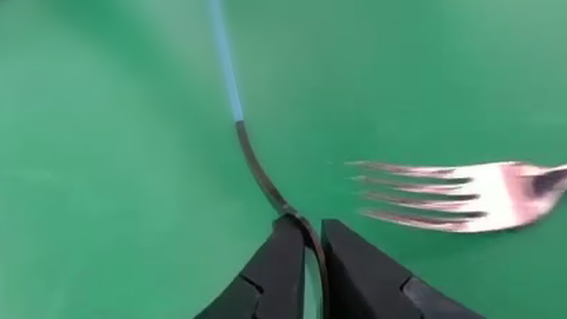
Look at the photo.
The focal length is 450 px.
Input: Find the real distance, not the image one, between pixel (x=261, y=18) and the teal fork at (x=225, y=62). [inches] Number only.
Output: 1.3
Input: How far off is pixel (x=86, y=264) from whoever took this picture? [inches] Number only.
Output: 8.3
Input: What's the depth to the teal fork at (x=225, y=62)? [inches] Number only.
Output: 9.7
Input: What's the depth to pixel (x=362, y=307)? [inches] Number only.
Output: 2.7
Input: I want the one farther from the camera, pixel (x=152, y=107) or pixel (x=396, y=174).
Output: pixel (x=152, y=107)
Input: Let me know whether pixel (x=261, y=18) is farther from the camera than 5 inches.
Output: Yes.
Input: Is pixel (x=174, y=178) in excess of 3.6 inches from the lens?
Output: Yes.
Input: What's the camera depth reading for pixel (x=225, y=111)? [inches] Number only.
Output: 8.9
